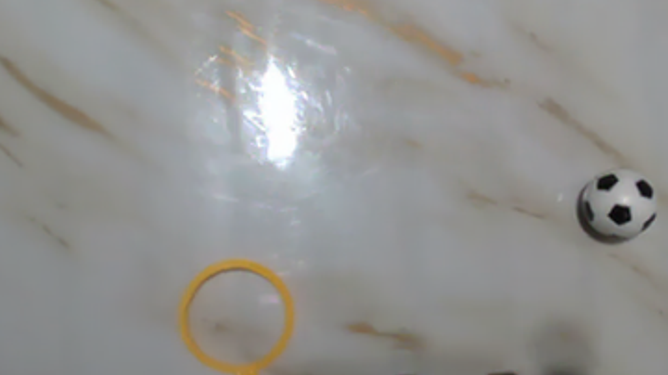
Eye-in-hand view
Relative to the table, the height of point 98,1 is zero millimetres.
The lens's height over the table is four hundred forty-one millimetres.
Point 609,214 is twenty-nine millimetres above the table.
